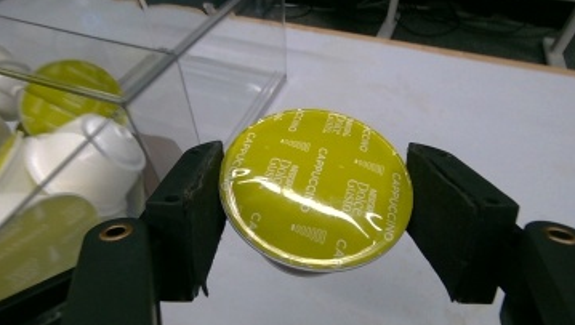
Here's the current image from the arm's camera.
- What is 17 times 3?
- 17 times 3 is 51.
- Not the pixel distance, the real one: how far is the yellow-green foil lid at x=316, y=186 from the surface at x=383, y=277? Round it. Answer in a sentence.
- The 3D distance between the yellow-green foil lid at x=316, y=186 and the surface at x=383, y=277 comes to 6in.
- depth from camera for the surface at x=398, y=45
Round it. Answer in a sentence.
- The distance from the camera to the surface at x=398, y=45 is 15in.
- What's the z-distance of the yellow-green foil lid at x=316, y=186 from the camera? Round it. Answer in a sentence.
- The estimated depth of the yellow-green foil lid at x=316, y=186 from the camera is 3in.
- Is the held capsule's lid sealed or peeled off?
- Sealed.
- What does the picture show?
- A black gripper holds a capsule with a shiny yellow-green lid above a white table, with a clear bin of similar capsules to the left.
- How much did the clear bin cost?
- I can't tell its price from a photo.
